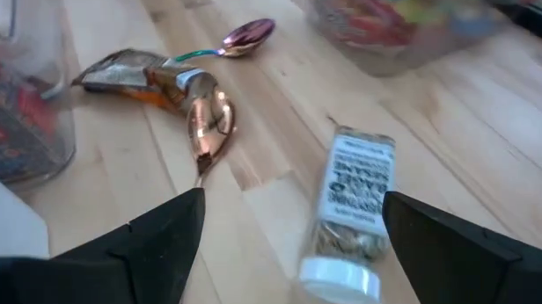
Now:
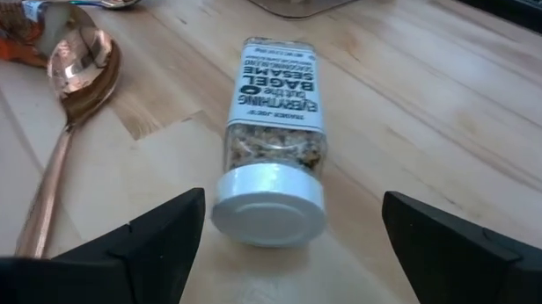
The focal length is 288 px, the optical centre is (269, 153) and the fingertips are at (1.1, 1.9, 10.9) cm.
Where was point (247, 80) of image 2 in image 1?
[336, 176]
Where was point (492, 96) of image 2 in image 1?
out of view
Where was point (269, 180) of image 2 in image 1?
[343, 275]
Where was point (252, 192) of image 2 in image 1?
[331, 281]
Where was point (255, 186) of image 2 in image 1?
[333, 277]
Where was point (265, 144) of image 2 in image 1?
[342, 239]
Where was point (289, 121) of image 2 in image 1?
[363, 223]
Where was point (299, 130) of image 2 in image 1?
[370, 232]
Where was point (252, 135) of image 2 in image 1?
[334, 229]
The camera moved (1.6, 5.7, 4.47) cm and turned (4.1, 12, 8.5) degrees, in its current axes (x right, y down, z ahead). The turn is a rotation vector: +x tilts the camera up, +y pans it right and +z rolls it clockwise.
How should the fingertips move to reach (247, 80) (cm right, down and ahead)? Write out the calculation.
Same point in image 1: (336, 176)
Lens distortion: small
With the camera's turn undone = (336, 176) rotated by (-4.1, -12, -8.5) degrees = (279, 190)
Shift in y = 190 - 80 = 110 px
Pixels from centre = 190 - 153 = 37 px
Depth = (focal length * move down - pixels from centre * move ahead) / shift = (288 * 5.7 - 37 * 4.47) / 110 = (1641.6 - 165.39) / 110 = 1476.21 / 110 = 13.4 cm
Right of the camera = (x - centre x) * depth / focal length = (247 - 269) * 13.4 / 288 = -1.0 cm
Down from the camera = (y - centre y) * depth / focal length = (80 - 153) * 13.4 / 288 = -3.4 cm
From the fingertips = (right, down, depth) - fingertips = (-1.0, -3.4, 13.4) - (1.1, 1.9, 10.9) = (-2.1, -5.3, 2.5) cm
Would the fingertips close on that exact spot? no
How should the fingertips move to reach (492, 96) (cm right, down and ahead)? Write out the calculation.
Same point in image 1: out of view, so can't triangulate
Depth: about 22.1 cm
Right of the camera: about 17.3 cm
Down from the camera: about -4.5 cm
From the fingertips = (right, down, depth) - fingertips = (17.3, -4.5, 22.1) - (1.1, 1.9, 10.9) = (16.2, -6.4, 11.2) cm
Would the fingertips close on that exact spot? no
